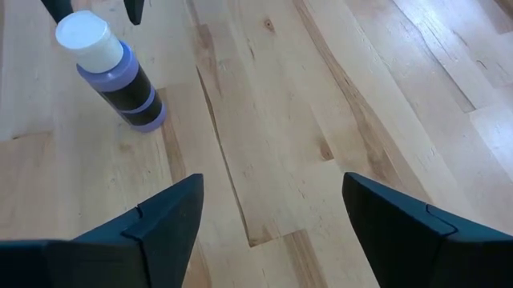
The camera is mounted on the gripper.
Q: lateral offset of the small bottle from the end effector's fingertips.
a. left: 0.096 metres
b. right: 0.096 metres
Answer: a.
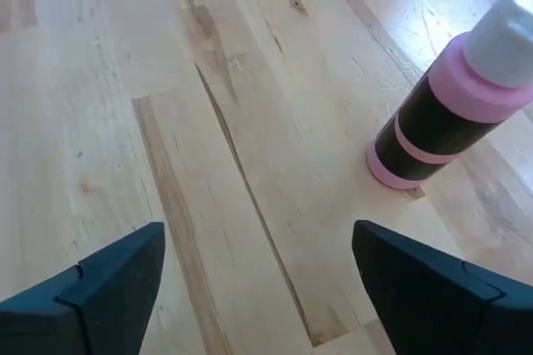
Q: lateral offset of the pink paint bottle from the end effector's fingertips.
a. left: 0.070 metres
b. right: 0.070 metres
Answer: b.
